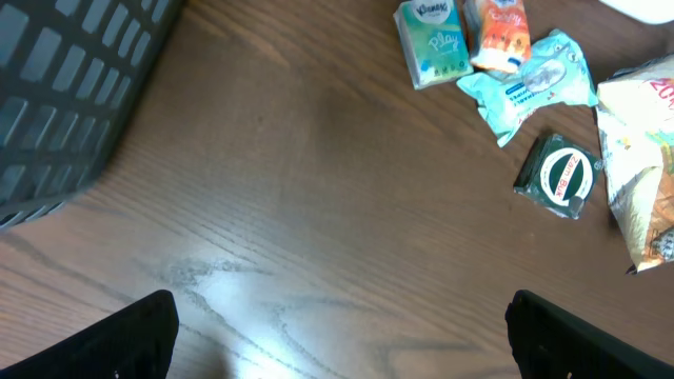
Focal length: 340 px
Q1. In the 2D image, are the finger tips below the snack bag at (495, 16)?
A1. Yes.

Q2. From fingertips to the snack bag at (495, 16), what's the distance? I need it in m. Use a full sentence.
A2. The snack bag at (495, 16) lies roughly 0.299 m from the fingertips.

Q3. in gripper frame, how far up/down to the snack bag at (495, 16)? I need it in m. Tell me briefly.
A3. You'd move 0.078 m up.

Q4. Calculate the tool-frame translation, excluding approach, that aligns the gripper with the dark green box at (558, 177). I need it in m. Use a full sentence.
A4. It's 0.209 m right and 0.060 m down in the gripper's frame.

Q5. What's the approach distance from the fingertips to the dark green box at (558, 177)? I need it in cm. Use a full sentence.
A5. Projected onto the approach axis, the distance from the fingertips to the dark green box at (558, 177) comes to 22.6 cm.

